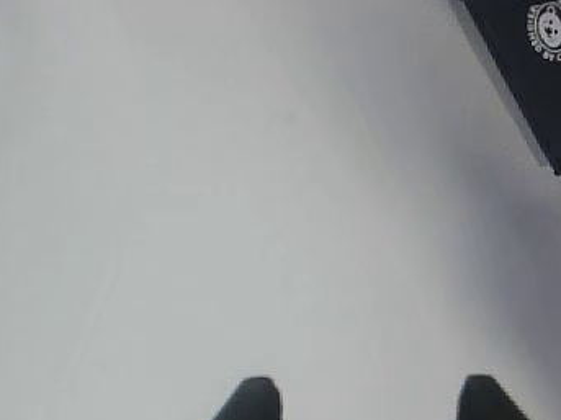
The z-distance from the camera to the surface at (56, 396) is 0.449 m.
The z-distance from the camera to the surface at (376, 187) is 0.471 m.
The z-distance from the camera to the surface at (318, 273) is 0.462 m.
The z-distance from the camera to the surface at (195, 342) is 0.455 m.
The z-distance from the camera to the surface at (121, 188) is 0.469 m.
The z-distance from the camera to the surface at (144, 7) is 0.488 m.
